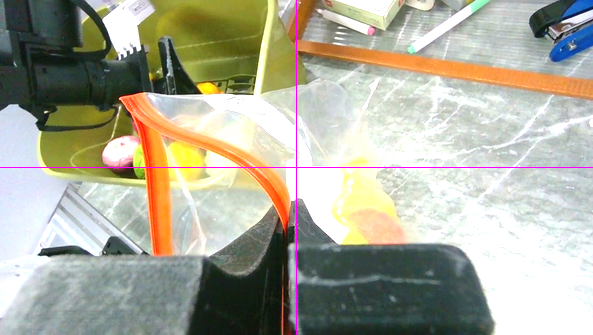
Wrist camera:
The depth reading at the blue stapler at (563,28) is 35 cm.
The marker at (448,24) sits 41 cm from the camera.
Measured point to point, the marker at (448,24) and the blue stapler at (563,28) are 12 cm apart.
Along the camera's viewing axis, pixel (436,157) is 40 cm out.
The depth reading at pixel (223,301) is 4 cm.
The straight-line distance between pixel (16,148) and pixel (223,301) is 74 cm.
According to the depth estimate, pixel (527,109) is 38 cm from the camera.
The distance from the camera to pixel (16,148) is 56 cm.
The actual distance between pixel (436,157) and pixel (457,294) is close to 41 cm.
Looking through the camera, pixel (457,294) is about 3 cm away.
